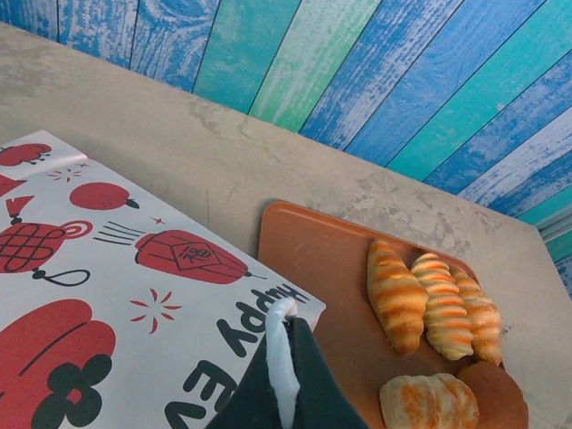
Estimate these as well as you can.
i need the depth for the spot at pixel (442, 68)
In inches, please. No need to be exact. roughly 21 inches
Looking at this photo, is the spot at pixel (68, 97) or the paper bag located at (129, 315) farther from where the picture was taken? the spot at pixel (68, 97)
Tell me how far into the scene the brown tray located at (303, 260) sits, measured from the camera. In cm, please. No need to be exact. roughly 45 centimeters
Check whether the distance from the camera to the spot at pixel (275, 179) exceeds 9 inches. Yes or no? yes
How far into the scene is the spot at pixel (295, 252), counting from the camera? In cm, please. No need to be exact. roughly 45 centimeters
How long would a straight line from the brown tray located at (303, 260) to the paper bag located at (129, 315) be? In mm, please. roughly 286 millimeters
